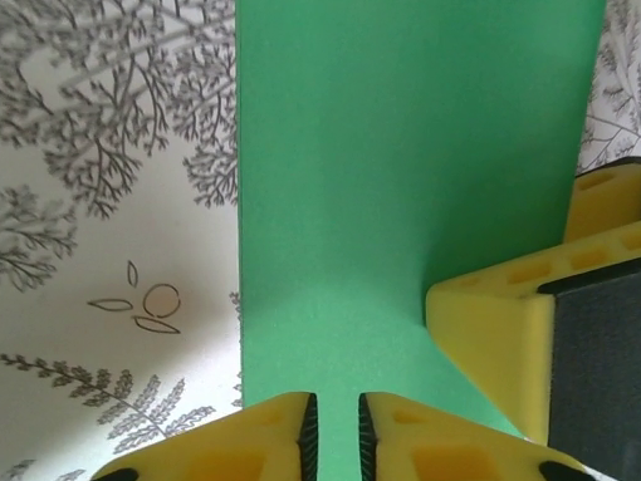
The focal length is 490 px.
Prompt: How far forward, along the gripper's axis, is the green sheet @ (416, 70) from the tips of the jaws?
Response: about 5.6 centimeters

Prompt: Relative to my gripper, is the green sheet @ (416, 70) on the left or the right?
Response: right

